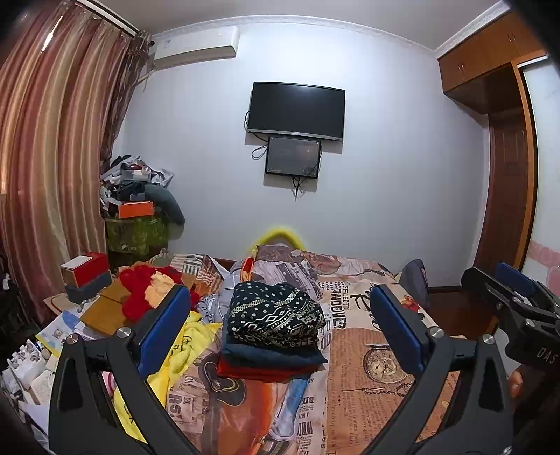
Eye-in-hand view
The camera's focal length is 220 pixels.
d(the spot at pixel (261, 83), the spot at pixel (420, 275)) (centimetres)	203.8
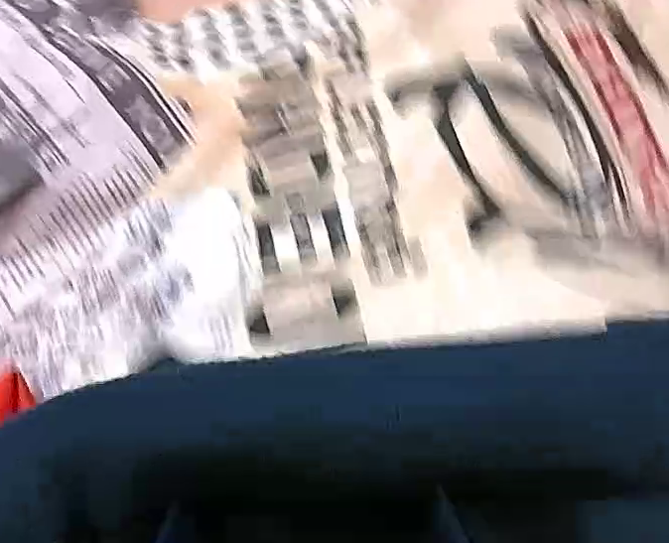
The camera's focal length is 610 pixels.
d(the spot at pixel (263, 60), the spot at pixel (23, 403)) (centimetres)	22.3
